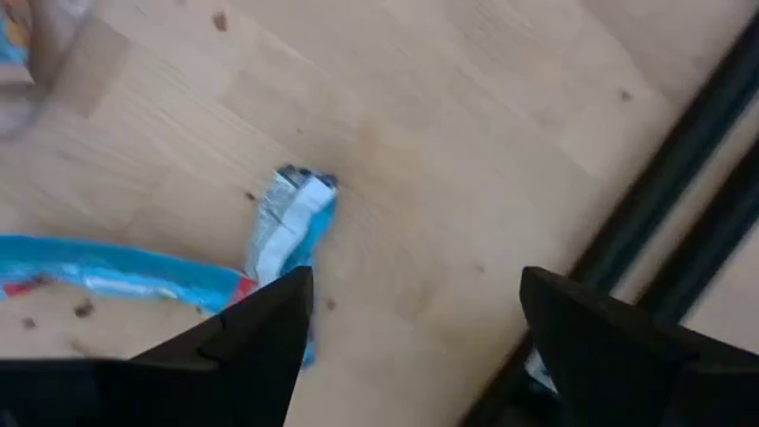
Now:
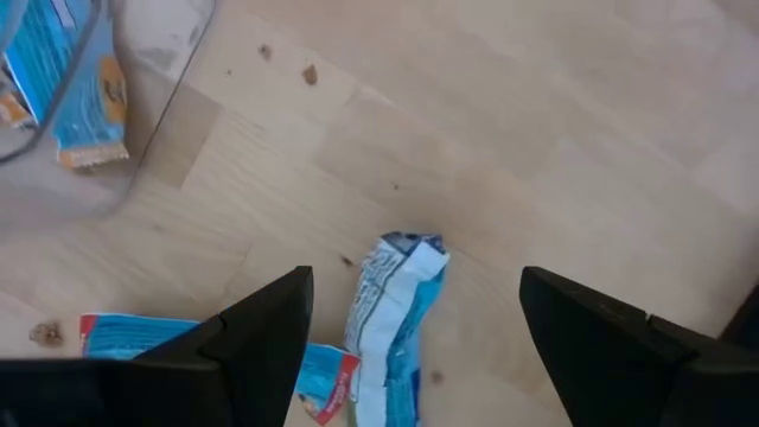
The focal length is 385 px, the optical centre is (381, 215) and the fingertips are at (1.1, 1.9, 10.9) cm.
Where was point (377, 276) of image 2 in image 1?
[275, 208]
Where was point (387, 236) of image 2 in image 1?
[283, 171]
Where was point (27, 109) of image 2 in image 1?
out of view
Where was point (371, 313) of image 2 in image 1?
[268, 240]
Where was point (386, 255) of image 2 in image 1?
[282, 189]
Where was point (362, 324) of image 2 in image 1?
[260, 250]
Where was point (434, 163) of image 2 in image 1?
[332, 112]
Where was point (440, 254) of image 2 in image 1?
[328, 188]
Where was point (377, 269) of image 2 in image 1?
[275, 201]
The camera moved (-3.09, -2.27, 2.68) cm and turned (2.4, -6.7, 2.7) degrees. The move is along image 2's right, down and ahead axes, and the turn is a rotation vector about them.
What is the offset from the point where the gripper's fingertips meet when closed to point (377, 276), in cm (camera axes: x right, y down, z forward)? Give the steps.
In image 1: (275, 208)
Lens distortion: small
Corrected for the turn = (275, 208) rotated by (-2.4, 6.7, -2.7) degrees = (322, 228)
Parallax in x = 322 − 377 = -55 px
Pixels from centre = 322 − 381 = -59 px
Depth = (focal length × move right − pixels from centre × move ahead) / parallax = (385 × (-3.09) − (-59) × 2.68) / (-55) = (-1189.65 − (-158.12)) / (-55) = -1031.53 / (-55) = 18.8 cm
Right of the camera = (x − centre x) × depth / focal length = (377 − 381) × 18.8 / 385 = -0.2 cm
Down from the camera = (y − centre y) × depth / focal length = (276 − 215) × 18.8 / 385 = 3.0 cm
From the fingertips = (right, down, depth) − fingertips = (-0.2, 3.0, 18.8) − (1.1, 1.9, 10.9) = (-1.3, 1.1, 7.9) cm
Would the fingertips close on that exact spot? no
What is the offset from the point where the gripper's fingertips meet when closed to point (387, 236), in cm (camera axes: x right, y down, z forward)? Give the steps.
In image 1: (283, 171)
Lens distortion: small
Corrected for the turn = (283, 171) rotated by (-2.4, 6.7, -2.7) degrees = (328, 192)
Parallax in x = 328 − 387 = -59 px
Pixels from centre = 328 − 381 = -53 px
Depth = (focal length × move right − pixels from centre × move ahead) / parallax = (385 × (-3.09) − (-53) × 2.68) / (-59) = (-1189.65 − (-142.04)) / (-59) = -1047.61 / (-59) = 17.8 cm
Right of the camera = (x − centre x) × depth / focal length = (387 − 381) × 17.8 / 385 = 0.3 cm
Down from the camera = (y − centre y) × depth / focal length = (236 − 215) × 17.8 / 385 = 1.0 cm
From the fingertips = (right, down, depth) − fingertips = (0.3, 1.0, 17.8) − (1.1, 1.9, 10.9) = (-0.8, -0.9, 6.9) cm
Would the fingertips close on that exact spot? no
